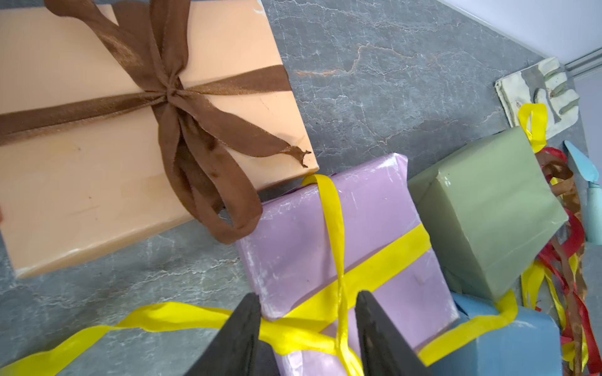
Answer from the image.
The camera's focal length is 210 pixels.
If someone who confuses left with right were asked to point at the object on the right here, which would they point at, the tied brown bow at pixel (182, 107) or the yellow ribbon at pixel (338, 227)? Answer in JSON.
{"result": "the tied brown bow"}
Would a leftward sideways sweep of the gripper, in the camera's view, be the direction that could clip the tied brown bow at pixel (182, 107)? Answer in JSON.
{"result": "yes"}
If the arm reached for the image centre instead of the tan-orange box at pixel (97, 163), which way would it be off from the tan-orange box at pixel (97, 163), left or right? Answer in JSON.
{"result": "right"}
